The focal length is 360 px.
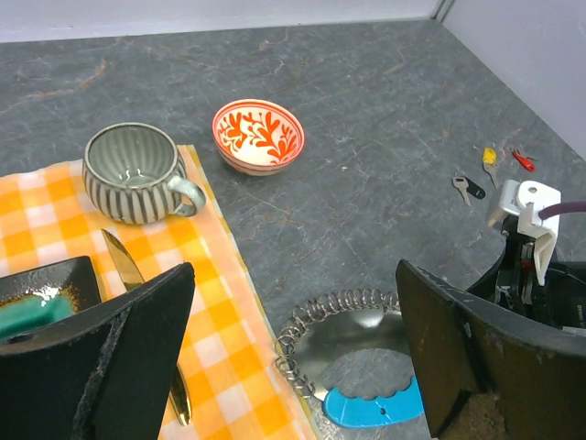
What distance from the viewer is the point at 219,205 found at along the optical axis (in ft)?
1.441

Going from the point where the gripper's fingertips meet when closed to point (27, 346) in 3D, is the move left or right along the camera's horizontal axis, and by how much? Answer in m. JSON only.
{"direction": "left", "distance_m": 0.045}

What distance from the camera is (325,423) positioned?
33.7 centimetres

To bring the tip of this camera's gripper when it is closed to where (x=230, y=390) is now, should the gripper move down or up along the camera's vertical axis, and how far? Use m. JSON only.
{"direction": "down", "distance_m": 0.138}

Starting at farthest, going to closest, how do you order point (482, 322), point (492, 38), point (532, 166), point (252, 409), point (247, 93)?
1. point (492, 38)
2. point (532, 166)
3. point (247, 93)
4. point (252, 409)
5. point (482, 322)

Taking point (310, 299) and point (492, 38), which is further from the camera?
point (492, 38)

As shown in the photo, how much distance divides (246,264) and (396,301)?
18.0 cm

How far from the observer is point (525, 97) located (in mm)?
778

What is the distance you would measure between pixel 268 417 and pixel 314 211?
0.801 feet

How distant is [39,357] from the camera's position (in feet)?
0.199

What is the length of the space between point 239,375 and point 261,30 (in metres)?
0.595

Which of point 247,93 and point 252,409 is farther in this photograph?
point 247,93

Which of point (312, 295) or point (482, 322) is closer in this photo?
point (482, 322)

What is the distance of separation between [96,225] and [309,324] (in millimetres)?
252

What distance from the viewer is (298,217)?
1.500ft

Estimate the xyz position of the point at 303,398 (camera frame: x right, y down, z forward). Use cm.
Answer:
(0.5, 17.0, 34.3)

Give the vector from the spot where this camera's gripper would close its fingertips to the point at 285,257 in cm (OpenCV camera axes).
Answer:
(-1.4, 2.3, 27.3)

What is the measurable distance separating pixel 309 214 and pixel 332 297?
113 millimetres

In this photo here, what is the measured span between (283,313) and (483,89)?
0.649 metres

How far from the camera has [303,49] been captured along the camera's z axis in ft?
2.173

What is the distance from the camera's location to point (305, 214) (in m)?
0.461

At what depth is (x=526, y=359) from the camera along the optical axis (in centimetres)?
6.5

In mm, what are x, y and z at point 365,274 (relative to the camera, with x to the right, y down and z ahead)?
(82, 64, 435)

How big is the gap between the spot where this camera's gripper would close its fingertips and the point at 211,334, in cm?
23.8

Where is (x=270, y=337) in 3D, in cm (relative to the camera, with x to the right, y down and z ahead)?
(-2.8, 11.9, 36.6)

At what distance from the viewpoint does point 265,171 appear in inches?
16.82

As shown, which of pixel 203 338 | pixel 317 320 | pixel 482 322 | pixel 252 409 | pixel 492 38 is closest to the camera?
pixel 482 322
